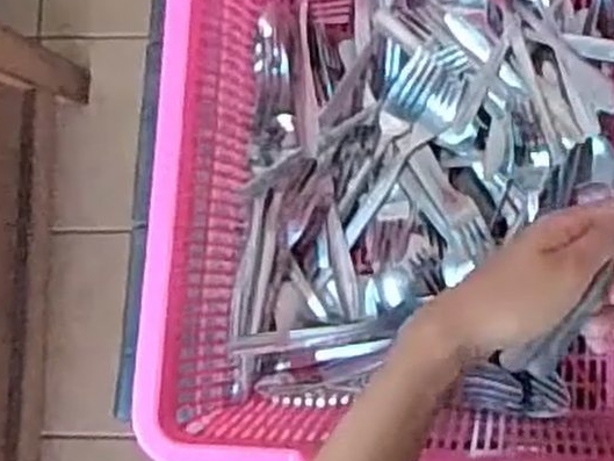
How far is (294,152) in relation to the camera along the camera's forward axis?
0.616 metres

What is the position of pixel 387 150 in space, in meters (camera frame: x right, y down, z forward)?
(0.054, -0.054, 0.623)

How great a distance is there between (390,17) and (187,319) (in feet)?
0.790

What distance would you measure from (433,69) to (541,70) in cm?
7.2

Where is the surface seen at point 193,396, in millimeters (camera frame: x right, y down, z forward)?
(-67, 101, 594)

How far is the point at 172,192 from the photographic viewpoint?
1.858 feet

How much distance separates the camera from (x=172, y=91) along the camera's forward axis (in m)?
0.568

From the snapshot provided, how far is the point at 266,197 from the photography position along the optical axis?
0.632m

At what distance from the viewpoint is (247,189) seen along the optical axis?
25.11 inches

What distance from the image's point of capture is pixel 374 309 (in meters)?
0.619

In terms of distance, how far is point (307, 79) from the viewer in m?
0.626

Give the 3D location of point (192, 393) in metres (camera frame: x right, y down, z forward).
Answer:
(-0.068, 0.099, 0.593)

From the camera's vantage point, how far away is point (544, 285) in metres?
0.434

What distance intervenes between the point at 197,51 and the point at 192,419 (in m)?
0.223

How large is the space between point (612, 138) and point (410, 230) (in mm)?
146

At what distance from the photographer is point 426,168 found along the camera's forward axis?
0.608m
